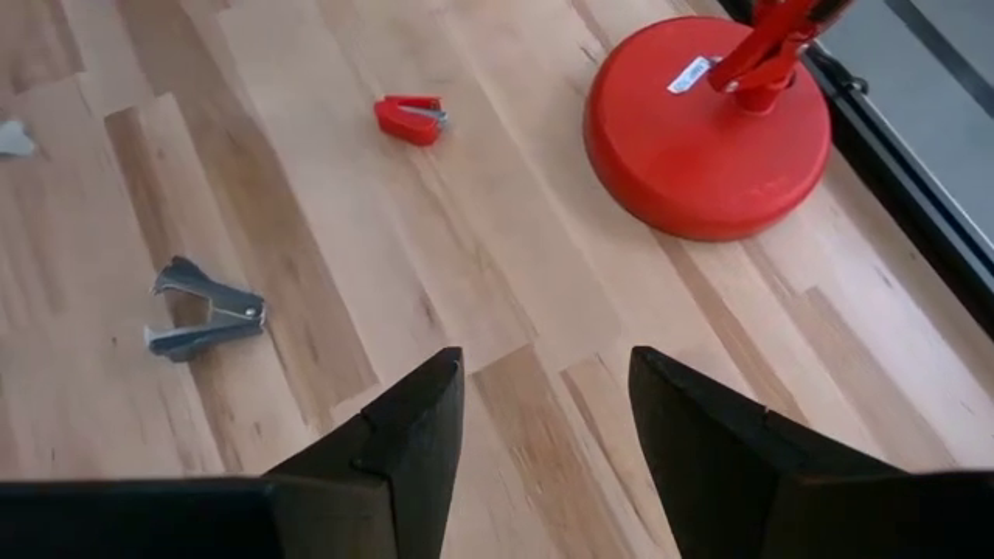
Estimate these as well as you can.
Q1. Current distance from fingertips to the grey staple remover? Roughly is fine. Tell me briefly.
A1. The gap is 222 mm.

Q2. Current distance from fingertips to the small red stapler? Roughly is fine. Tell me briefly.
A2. The gap is 236 mm.

